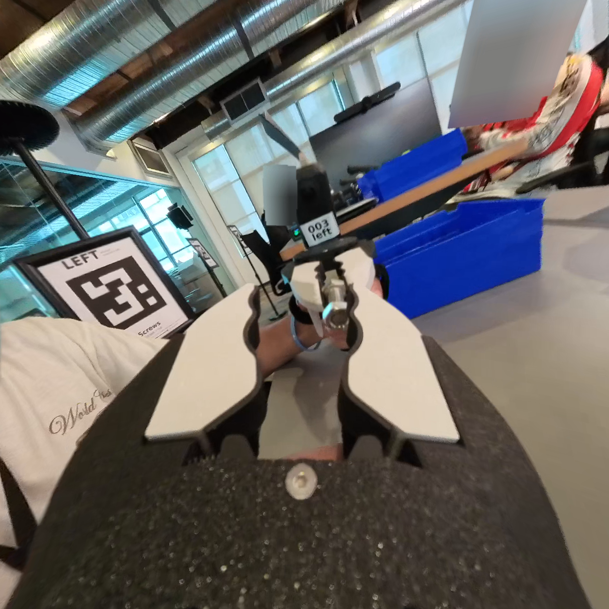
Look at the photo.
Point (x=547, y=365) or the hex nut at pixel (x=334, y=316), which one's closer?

the hex nut at pixel (x=334, y=316)

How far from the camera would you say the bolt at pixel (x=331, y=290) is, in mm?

172mm

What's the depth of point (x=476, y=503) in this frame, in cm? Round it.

5cm

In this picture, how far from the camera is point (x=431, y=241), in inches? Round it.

22in

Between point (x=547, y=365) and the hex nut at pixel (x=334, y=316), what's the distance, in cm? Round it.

23cm

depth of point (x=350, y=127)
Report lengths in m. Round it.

3.48m

